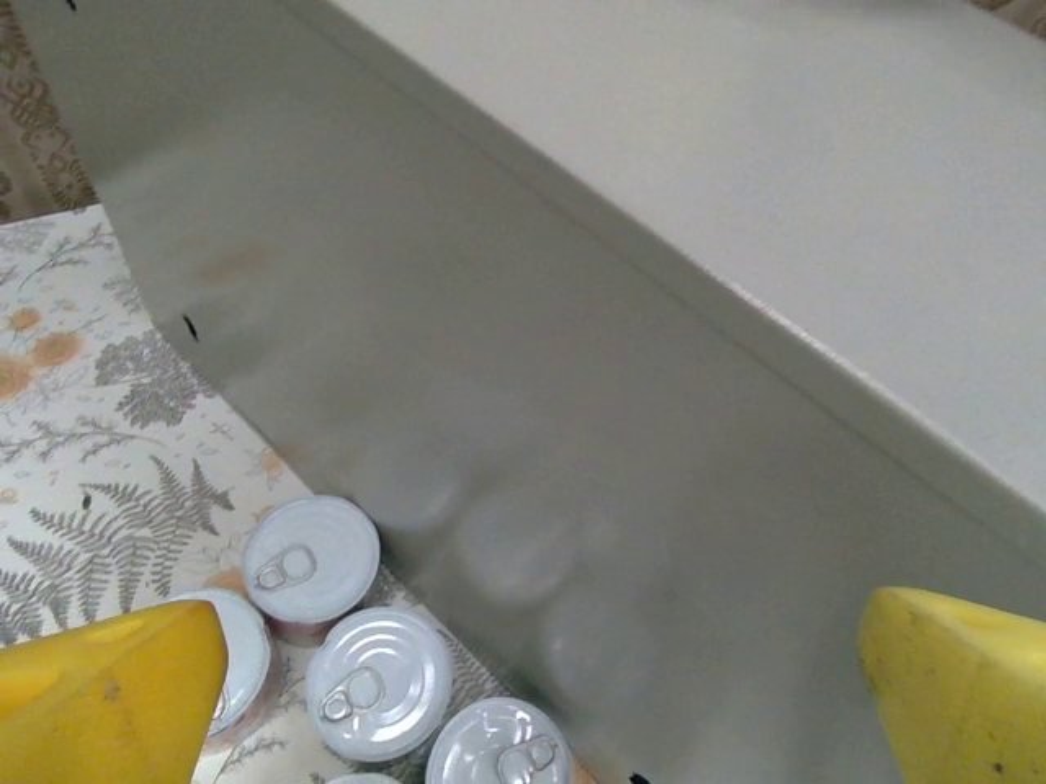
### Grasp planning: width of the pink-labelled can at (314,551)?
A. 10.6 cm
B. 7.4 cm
B

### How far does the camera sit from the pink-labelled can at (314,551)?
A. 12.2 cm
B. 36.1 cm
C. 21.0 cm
B

